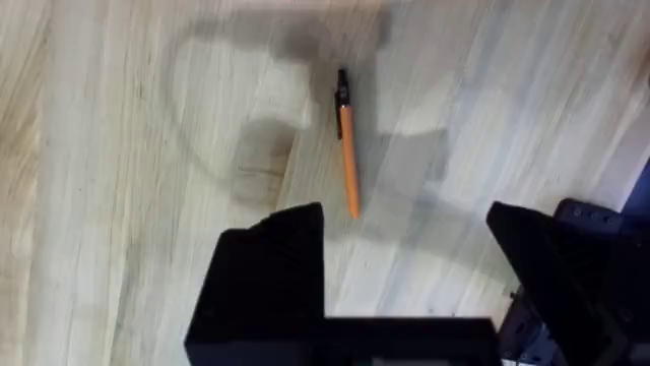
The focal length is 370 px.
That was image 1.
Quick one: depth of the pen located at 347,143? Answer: About 0.354 m.
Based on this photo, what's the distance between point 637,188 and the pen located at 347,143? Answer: They're about 0.314 m apart.
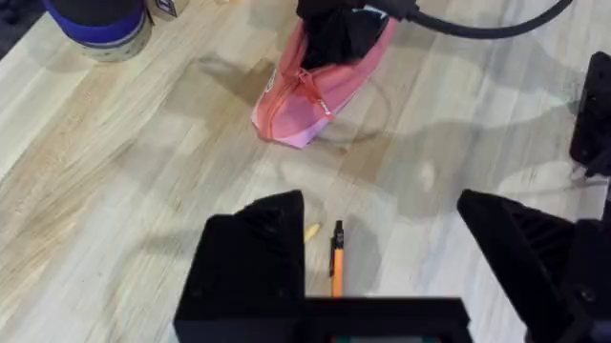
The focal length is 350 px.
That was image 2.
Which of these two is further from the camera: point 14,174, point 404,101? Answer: Point 404,101 sits farther back.
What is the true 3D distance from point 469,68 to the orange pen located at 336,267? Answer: They're about 0.352 m apart.
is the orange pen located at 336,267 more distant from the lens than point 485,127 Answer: No.
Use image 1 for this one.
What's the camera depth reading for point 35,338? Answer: Point 35,338 sits about 0.407 m away.
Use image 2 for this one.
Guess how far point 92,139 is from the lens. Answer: 0.393 m or so.
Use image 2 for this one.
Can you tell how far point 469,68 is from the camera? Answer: Around 0.508 m.
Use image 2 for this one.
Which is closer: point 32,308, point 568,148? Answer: Point 32,308 is nearer.
